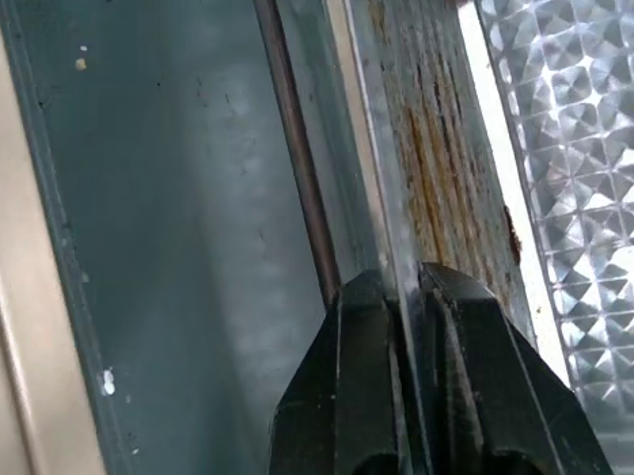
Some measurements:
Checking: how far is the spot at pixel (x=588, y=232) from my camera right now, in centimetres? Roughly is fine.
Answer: 25 centimetres
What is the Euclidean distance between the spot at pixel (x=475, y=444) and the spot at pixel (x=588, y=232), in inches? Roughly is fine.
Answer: 9 inches
